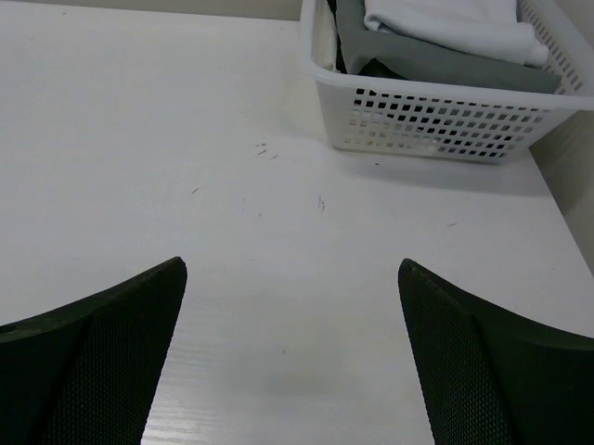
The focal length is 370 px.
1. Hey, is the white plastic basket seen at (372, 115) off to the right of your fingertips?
yes
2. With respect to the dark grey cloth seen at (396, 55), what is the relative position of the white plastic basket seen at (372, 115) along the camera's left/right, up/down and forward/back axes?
2 cm left, 4 cm down and 2 cm forward
